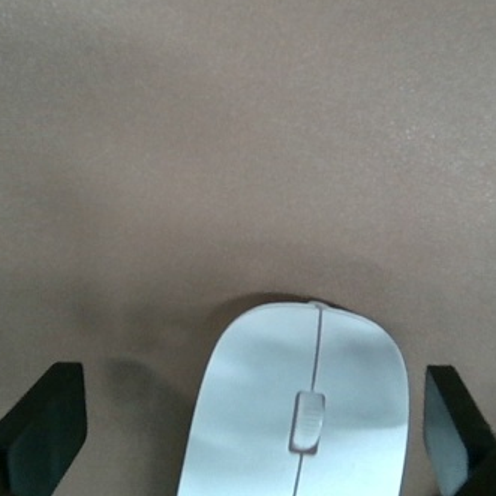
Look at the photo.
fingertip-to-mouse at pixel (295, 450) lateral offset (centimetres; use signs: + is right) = +1.1
